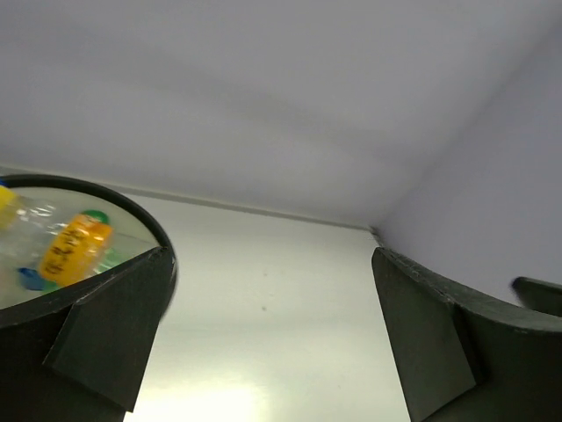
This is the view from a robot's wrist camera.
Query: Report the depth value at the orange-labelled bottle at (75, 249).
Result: Approximately 9.9 inches.
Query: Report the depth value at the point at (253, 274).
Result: Approximately 27.9 inches.
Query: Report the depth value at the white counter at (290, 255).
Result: Approximately 32.1 inches.
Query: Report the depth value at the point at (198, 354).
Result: Approximately 20.7 inches.
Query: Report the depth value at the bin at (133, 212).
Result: Approximately 14.1 inches.
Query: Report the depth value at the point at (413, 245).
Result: Approximately 41.1 inches.
